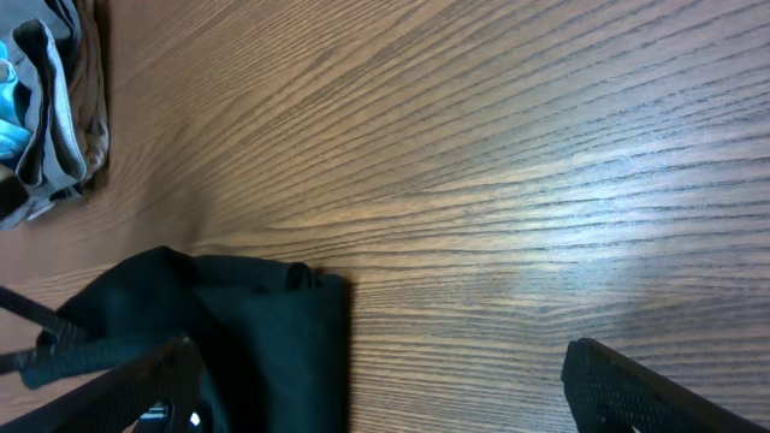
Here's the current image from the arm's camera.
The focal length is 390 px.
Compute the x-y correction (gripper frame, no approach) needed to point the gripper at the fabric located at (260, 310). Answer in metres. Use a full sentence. The alignment correction needed for the fabric located at (260, 310) in the gripper frame is 0.076 m left and 0.083 m down.
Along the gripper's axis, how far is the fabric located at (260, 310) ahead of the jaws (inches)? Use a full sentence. In the pointing direction, the distance still to close between the jaws and the fabric located at (260, 310) is 4.8 in.
